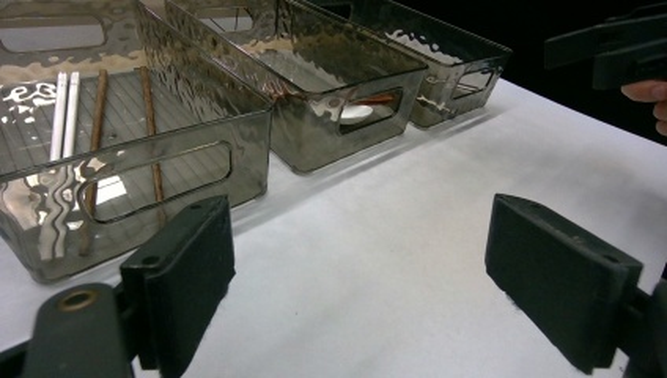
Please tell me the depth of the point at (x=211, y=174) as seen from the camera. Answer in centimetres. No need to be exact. That's 28 cm.
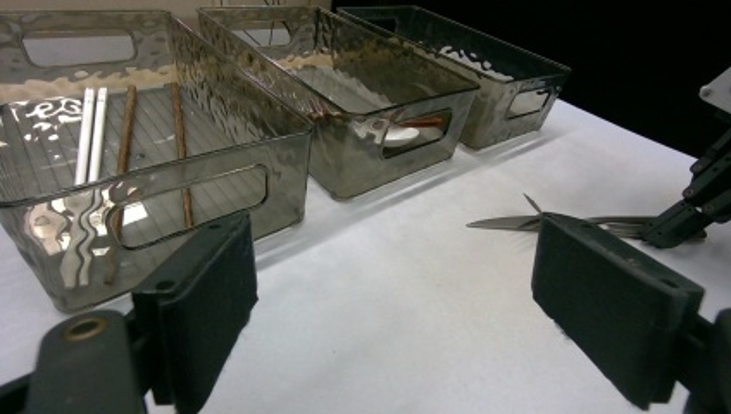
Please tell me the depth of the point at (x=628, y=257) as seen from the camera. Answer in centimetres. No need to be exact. That's 7 cm.
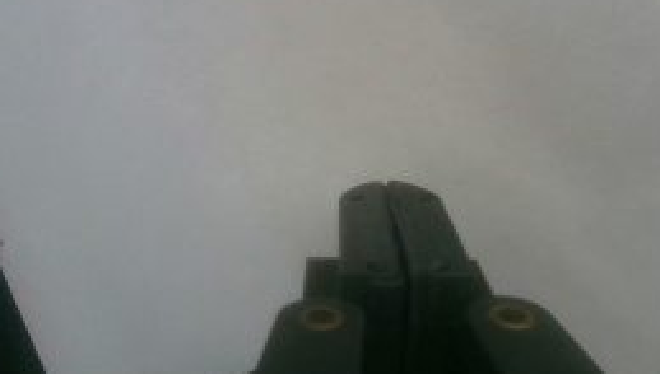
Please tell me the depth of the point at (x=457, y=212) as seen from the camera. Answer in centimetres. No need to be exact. That's 14 cm.
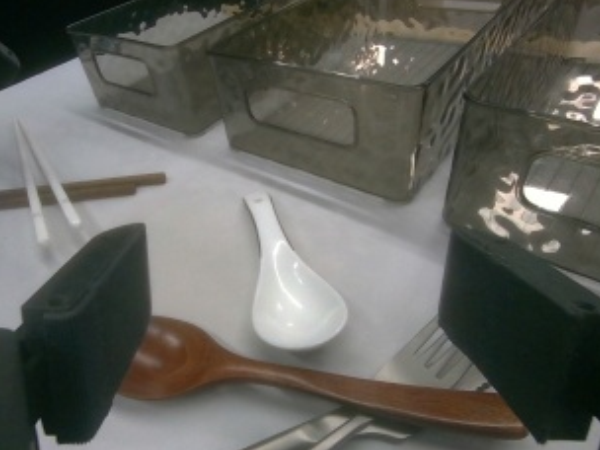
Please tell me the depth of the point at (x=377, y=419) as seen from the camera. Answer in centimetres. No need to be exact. That's 17 cm.
